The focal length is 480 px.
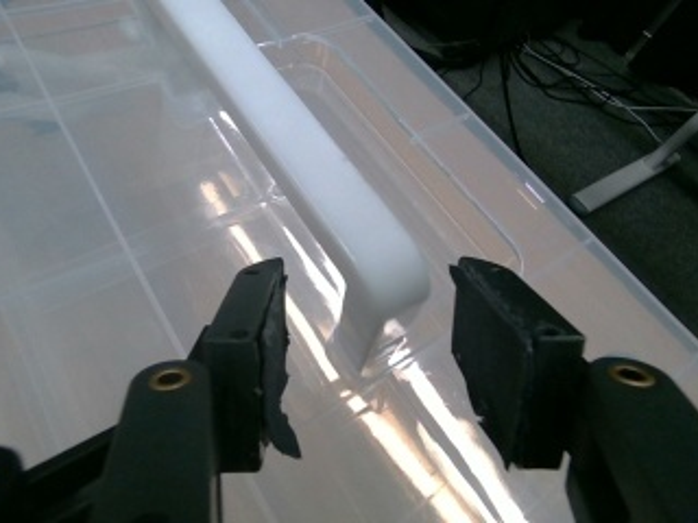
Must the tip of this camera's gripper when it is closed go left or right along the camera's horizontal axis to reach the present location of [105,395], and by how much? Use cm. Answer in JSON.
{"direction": "left", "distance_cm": 14.8}

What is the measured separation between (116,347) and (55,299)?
51 mm

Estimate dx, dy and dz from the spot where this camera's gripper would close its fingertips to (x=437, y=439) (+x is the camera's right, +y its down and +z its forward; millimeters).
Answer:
(49, 102, 179)

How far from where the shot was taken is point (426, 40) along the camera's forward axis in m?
1.624

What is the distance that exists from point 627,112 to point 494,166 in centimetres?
153.1

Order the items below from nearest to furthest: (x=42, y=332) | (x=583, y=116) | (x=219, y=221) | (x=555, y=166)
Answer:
(x=42, y=332)
(x=219, y=221)
(x=555, y=166)
(x=583, y=116)

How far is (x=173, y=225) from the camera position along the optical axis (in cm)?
33.4

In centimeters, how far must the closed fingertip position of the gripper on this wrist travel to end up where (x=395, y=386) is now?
20.4

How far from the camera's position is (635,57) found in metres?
1.751

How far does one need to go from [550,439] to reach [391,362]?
0.230 m

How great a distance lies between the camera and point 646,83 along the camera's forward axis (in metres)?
1.756

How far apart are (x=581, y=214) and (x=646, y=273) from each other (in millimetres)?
229

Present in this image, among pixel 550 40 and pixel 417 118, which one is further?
pixel 550 40

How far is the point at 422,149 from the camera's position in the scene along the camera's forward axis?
41.4 cm

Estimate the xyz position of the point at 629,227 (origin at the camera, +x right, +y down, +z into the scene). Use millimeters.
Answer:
(800, -97, 1380)

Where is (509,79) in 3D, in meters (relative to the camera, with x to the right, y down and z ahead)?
(0.539, -0.614, 1.614)

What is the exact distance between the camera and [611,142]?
155.5 cm

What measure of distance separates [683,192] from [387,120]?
1475 millimetres

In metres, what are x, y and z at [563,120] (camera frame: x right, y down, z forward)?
(0.696, -0.457, 1.562)

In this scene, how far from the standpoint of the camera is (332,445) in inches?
10.87

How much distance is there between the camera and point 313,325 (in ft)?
1.001

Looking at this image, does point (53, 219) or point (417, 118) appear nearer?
point (53, 219)

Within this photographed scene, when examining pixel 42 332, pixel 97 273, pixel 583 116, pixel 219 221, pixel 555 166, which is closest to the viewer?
pixel 42 332

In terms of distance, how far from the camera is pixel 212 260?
0.329 metres

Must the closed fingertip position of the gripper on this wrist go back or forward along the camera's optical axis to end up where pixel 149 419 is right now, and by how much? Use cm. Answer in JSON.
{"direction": "back", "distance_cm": 5.0}

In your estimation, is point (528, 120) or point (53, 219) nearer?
point (53, 219)

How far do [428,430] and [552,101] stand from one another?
1.586 meters
